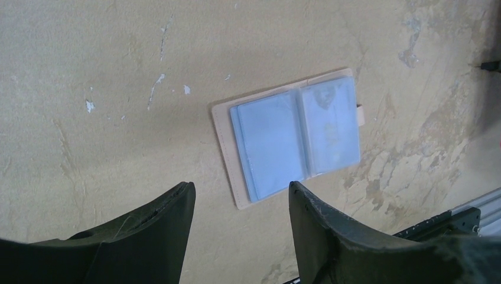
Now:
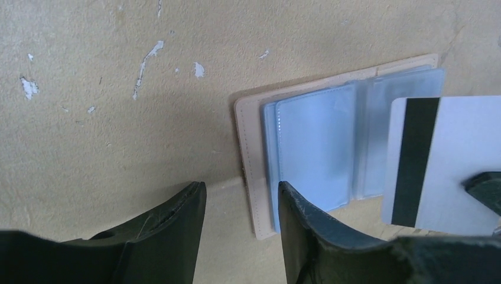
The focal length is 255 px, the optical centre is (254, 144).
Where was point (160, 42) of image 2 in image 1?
[163, 75]
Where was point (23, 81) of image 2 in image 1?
[86, 102]
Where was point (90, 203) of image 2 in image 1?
[121, 179]
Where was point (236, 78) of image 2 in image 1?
[210, 93]
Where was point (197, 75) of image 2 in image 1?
[186, 93]
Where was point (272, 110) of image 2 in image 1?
[236, 112]
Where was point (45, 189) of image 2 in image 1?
[94, 169]
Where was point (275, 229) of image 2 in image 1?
[250, 200]
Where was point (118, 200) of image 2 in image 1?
[139, 178]
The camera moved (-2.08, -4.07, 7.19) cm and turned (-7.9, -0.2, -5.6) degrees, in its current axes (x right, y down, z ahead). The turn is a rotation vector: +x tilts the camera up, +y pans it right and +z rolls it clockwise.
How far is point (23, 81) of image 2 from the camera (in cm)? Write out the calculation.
Match in image 1: (86, 102)
Lens distortion: small
Corrected for the turn = (86, 102) rotated by (7.9, 0.2, 5.6) degrees = (88, 48)
Disparity in x = 88 - 23 = 65 px
Pixels from centre = 88 - 254 = -166 px
Depth = (focal length × move right - pixels from centre × move ahead) / disparity = (255 × (-2.08) - (-166) × 7.19) / 65 = (-530.4 - (-1193.54)) / 65 = 663.14 / 65 = 10.2 cm
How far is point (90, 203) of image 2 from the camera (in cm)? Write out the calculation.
Match in image 1: (121, 179)
Lens distortion: small
Corrected for the turn = (121, 179) rotated by (7.9, 0.2, 5.6) degrees = (122, 131)
Disparity in y = 131 - 203 = -72 px
Pixels from centre = 131 - 144 = -13 px
Depth = (focal length × move down - pixels from centre × move ahead) / disparity = (255 × (-4.07) - (-13) × 7.19) / (-72) = (-1037.85 - (-93.47)) / (-72) = -944.38 / (-72) = 13.1 cm
